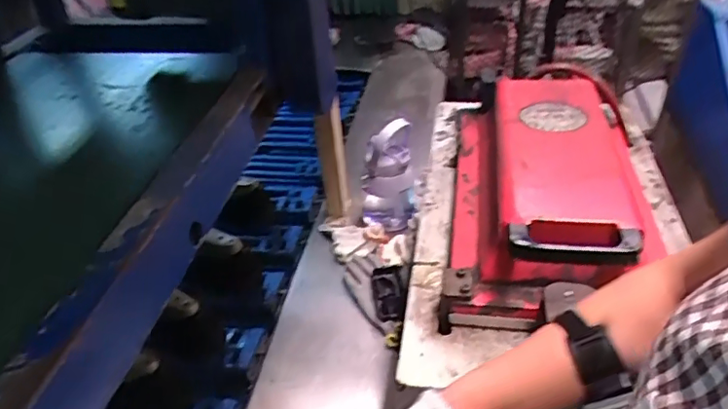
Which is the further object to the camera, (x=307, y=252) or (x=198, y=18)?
(x=307, y=252)

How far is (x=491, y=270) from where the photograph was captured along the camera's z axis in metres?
0.700

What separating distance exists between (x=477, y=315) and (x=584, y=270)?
0.465 ft

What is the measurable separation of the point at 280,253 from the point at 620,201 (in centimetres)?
67.1

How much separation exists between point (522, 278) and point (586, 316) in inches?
9.63

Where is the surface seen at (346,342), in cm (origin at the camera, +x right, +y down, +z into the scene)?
(-3.0, 24.6, 98.2)

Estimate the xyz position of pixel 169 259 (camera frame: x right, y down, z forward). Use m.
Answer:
(-0.205, 0.058, 0.580)

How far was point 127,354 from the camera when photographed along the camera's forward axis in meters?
0.501

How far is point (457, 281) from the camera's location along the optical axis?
714mm

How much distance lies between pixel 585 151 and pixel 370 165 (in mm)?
421

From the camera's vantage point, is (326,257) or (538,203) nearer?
(538,203)

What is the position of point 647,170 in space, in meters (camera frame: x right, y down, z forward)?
(0.515, -0.061, 1.000)

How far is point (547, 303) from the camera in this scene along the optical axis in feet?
2.202

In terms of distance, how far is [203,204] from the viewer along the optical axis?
2.079ft

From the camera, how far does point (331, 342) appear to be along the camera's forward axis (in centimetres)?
97.3

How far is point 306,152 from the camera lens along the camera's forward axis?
153.8 cm

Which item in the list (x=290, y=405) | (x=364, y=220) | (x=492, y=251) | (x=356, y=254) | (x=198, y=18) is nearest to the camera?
(x=492, y=251)

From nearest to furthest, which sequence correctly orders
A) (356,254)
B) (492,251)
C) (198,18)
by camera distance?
(492,251) → (198,18) → (356,254)

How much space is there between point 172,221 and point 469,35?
5.631ft

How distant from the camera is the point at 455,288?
2.323 feet

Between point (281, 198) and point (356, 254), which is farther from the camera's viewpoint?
point (281, 198)

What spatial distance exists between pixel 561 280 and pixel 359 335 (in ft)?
1.387

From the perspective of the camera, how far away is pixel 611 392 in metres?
0.451
